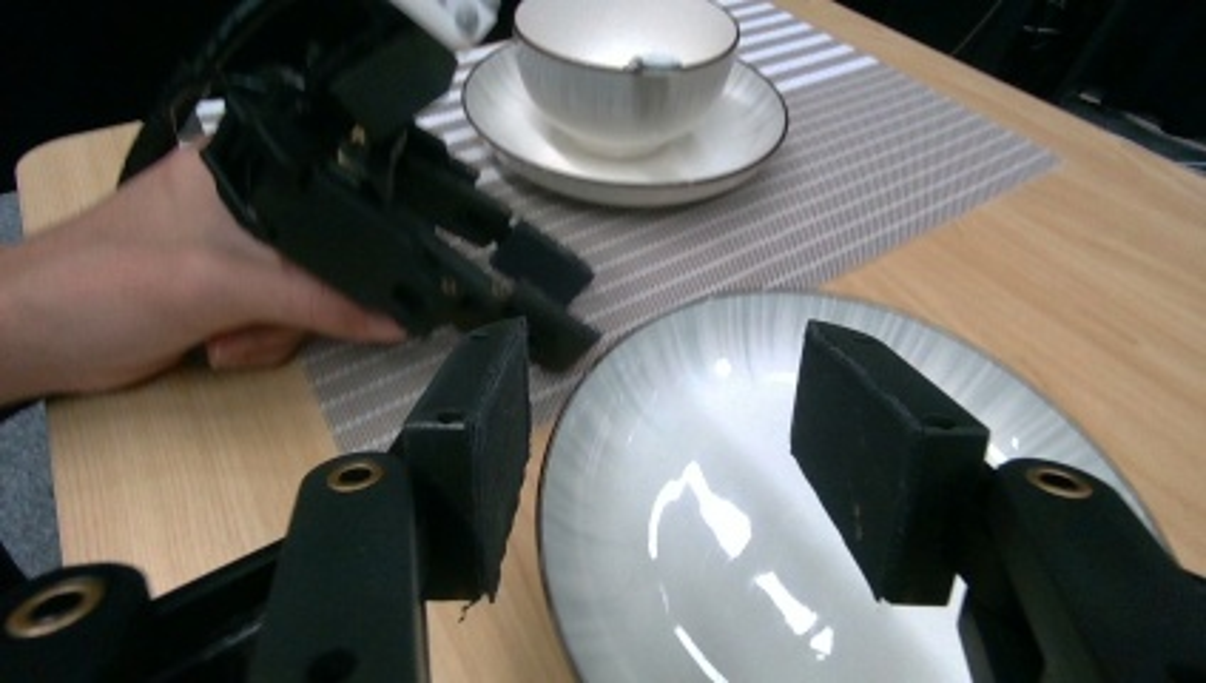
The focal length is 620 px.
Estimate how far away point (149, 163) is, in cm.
20.9
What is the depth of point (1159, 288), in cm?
31.1
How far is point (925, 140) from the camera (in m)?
0.394
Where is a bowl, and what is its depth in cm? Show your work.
Pixel: (610, 83)
Endpoints: (521, 78), (726, 78)
Size in pixels = 726 - 521 = 205 px
Actual size ≈ 10.1 cm
Depth = focal length · actual size / size in pixels = 620 · 10.1 / 205 = 30.5 cm
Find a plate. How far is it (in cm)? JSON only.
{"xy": [706, 584], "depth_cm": 18.9}
